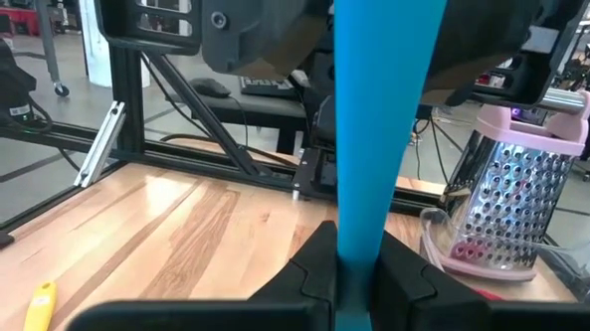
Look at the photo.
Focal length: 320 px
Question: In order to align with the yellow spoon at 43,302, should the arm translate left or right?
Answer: left

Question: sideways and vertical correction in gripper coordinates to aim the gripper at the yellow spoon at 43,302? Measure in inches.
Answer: 10.3 left and 6.0 down

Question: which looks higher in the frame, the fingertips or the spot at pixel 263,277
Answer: the fingertips

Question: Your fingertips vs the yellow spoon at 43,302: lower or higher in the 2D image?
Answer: higher

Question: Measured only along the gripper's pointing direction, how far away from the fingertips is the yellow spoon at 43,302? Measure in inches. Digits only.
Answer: 5.4

